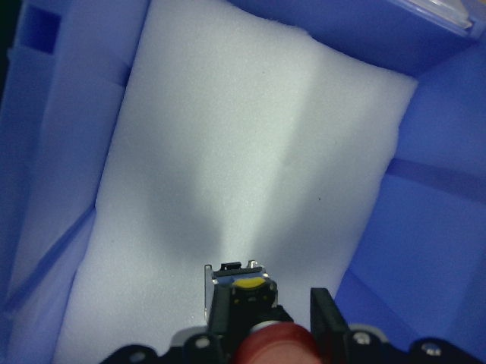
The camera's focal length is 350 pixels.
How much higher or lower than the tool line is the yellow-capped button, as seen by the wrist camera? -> 0.010 m up
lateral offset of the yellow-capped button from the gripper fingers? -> 0.011 m to the left
